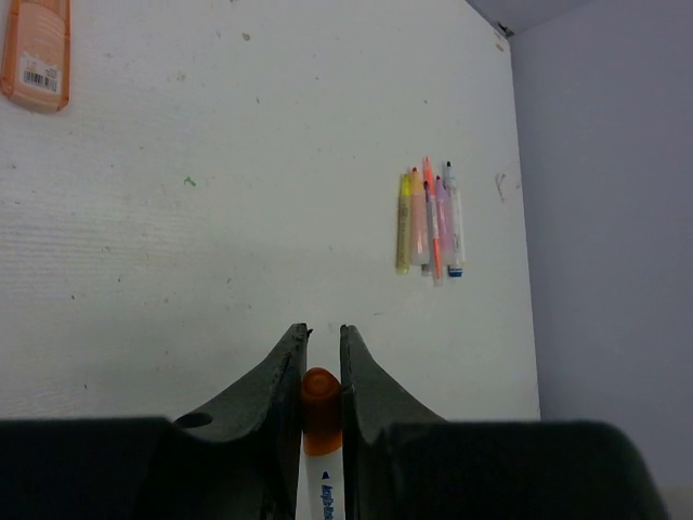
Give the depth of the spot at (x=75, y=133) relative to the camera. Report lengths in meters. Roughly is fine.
~0.22m
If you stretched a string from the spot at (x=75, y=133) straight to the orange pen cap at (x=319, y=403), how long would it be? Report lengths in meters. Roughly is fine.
~0.20m
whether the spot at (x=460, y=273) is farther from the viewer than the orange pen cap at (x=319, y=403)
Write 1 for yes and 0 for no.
1
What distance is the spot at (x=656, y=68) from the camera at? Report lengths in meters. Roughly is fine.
~0.63m
